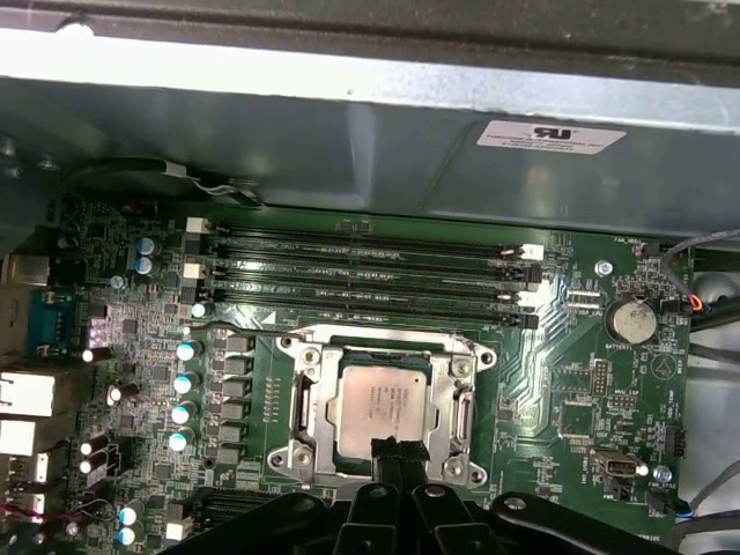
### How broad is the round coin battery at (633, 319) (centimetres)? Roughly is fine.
2 centimetres.

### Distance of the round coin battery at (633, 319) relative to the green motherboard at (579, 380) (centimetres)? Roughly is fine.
4 centimetres.

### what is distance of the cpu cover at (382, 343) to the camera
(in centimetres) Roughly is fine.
21 centimetres.

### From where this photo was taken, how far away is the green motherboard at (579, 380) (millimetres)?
215 millimetres.

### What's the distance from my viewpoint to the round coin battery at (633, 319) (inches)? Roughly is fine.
8 inches.

